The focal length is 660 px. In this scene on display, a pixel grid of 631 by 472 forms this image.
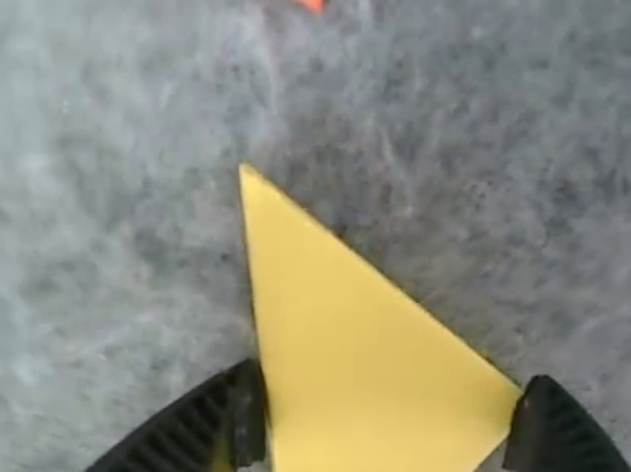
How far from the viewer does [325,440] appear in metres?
0.12

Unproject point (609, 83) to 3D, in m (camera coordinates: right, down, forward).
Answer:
(0.048, -0.025, 0.110)

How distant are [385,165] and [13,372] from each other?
0.260 ft

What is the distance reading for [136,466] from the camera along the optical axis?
0.09 m

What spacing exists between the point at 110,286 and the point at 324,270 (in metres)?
0.04

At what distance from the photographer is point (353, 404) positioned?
0.12 m

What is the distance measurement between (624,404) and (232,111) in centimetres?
9.2

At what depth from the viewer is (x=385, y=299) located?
0.370 feet

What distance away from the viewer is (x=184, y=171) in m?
0.11

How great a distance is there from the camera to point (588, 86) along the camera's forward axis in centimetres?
11.0

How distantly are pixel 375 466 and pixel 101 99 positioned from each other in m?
0.08

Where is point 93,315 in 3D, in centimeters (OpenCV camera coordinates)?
(-4.1, 1.5, 12.1)

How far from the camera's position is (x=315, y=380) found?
0.380ft

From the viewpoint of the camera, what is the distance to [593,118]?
11.2cm

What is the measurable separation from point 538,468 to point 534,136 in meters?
0.05

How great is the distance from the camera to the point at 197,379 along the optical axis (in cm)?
12.4

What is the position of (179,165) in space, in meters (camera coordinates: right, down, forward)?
(-0.023, -0.012, 0.114)
